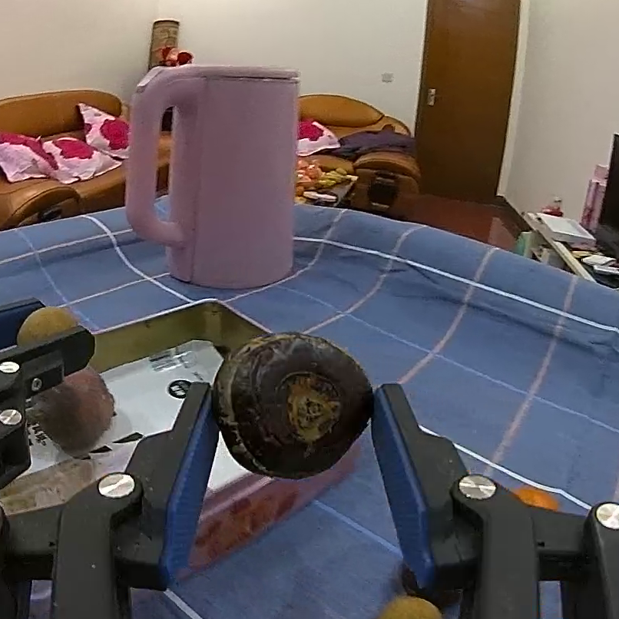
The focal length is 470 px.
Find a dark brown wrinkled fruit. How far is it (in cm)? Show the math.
Location: (292, 402)
Endpoints: (292, 333), (292, 478)
Apparent span = 478 - 333 = 145 px
Real span ≈ 3.6 cm
Distance from the camera = focal length × real span / apparent span = 470 × 3.6 / 145 = 11.7 cm
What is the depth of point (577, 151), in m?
2.522
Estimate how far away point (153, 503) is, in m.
0.073
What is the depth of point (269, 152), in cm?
43.5
